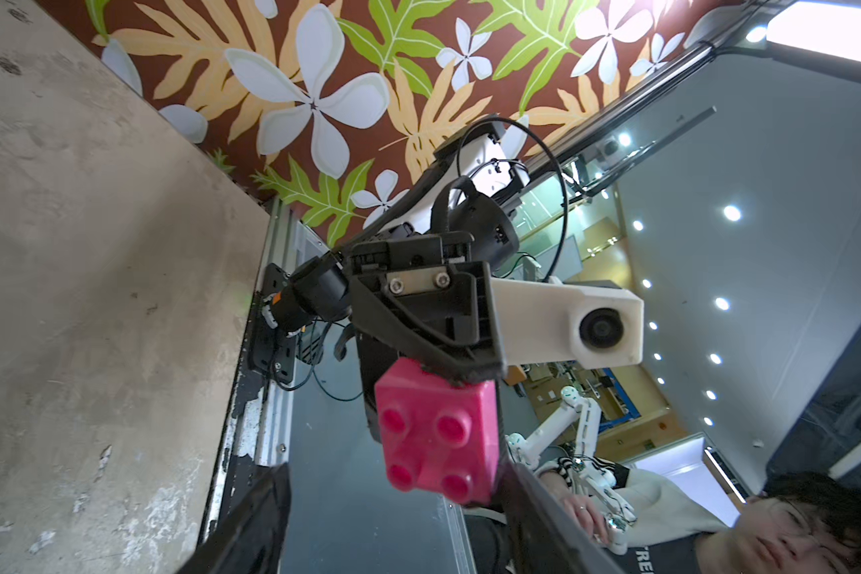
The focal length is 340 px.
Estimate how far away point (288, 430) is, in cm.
44.5
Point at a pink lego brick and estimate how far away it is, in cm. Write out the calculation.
Location: (436, 419)
Opposite edges: (422, 488), (446, 381)
Size in pixels = √((446 − 422)² + (488 − 381)²) = 110 px
Real size ≈ 3.2 cm
Depth = focal length × real size ÷ size in pixels = 340 × 3.2 ÷ 110 = 9.9 cm
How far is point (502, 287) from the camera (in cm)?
17.9
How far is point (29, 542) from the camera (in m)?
0.221
